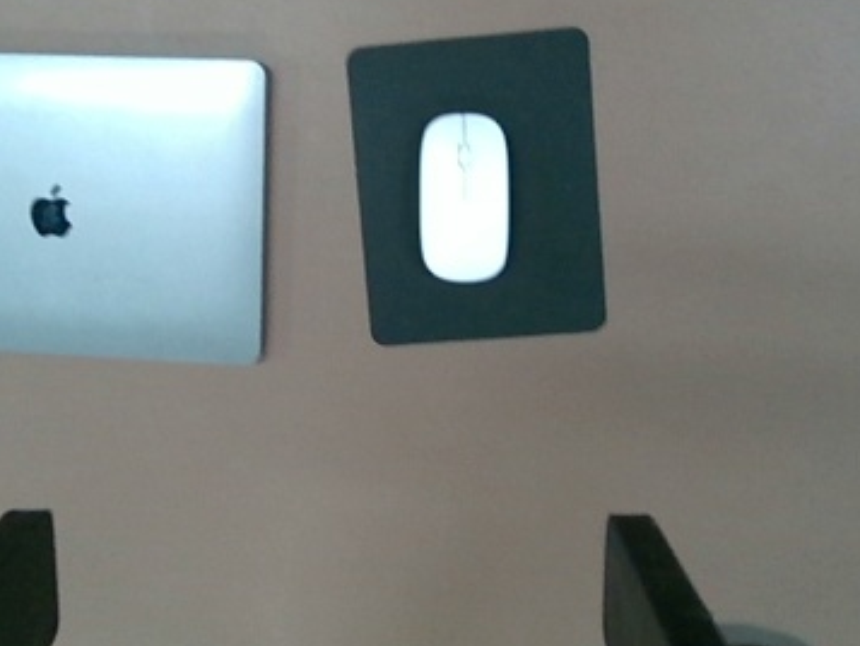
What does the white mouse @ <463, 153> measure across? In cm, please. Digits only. 6.0
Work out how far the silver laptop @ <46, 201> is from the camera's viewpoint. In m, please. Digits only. 0.655
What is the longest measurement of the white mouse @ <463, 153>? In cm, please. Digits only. 11.4
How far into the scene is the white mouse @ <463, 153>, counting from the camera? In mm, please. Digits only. 626
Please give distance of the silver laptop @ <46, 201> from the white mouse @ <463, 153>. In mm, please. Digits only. 293
